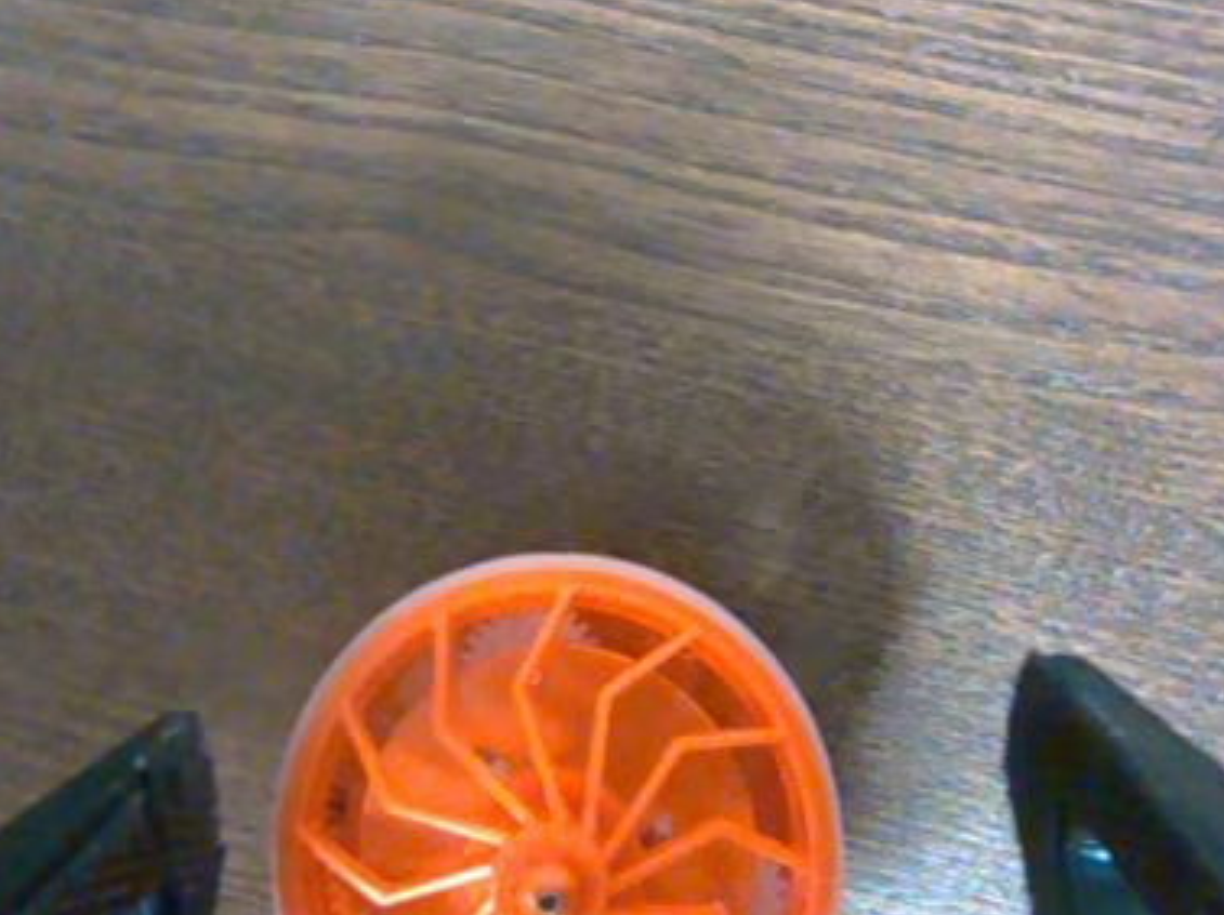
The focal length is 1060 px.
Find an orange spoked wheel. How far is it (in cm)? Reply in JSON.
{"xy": [556, 786], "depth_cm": 9.2}
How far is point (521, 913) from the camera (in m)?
0.089
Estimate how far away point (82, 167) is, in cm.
12.9
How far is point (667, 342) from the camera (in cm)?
12.4
